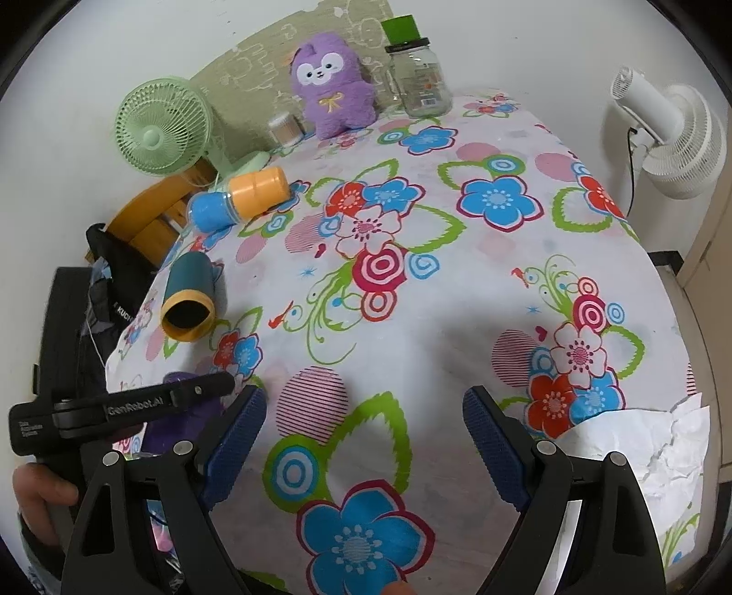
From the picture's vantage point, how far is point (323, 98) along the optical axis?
386mm

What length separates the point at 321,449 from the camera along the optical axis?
0.547 feet

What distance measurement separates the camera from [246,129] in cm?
52.1

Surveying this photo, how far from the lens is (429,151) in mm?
307

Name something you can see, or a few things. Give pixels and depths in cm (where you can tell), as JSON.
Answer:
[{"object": "white fan", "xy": [673, 133]}, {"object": "floral tablecloth", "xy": [412, 298], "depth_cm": 20.2}, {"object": "purple cup", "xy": [181, 430], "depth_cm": 14.2}, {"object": "green lid", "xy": [401, 30]}, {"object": "purple plush toy", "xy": [332, 87], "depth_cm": 36.9}, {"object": "green fan", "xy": [163, 126], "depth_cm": 31.1}]

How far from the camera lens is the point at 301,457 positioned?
0.551ft

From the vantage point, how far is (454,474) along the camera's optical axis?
0.131 metres

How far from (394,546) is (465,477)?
2.25 inches

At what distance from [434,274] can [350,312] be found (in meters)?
0.070

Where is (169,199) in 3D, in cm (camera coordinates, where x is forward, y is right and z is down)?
(64.1, -57.7, -34.0)

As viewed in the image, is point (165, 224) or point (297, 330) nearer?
point (297, 330)

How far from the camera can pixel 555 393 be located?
13.0 cm

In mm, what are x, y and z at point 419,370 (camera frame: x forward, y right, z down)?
(172, 35, 36)

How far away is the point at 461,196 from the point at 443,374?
173 mm

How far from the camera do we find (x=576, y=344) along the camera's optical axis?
138mm

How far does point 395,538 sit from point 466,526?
40 mm

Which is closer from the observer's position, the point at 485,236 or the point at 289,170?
the point at 485,236

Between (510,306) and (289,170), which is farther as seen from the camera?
(289,170)
